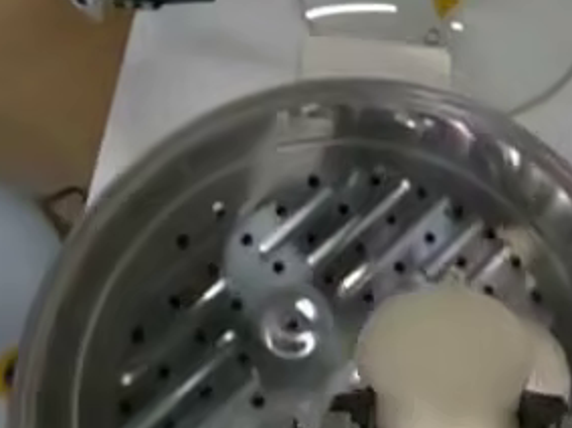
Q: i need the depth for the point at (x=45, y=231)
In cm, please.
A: 107.0 centimetres
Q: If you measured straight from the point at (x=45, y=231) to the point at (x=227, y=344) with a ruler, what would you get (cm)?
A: 77.8 centimetres
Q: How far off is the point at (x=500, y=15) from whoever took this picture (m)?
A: 0.579 metres
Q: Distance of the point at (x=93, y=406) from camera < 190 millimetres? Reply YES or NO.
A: NO
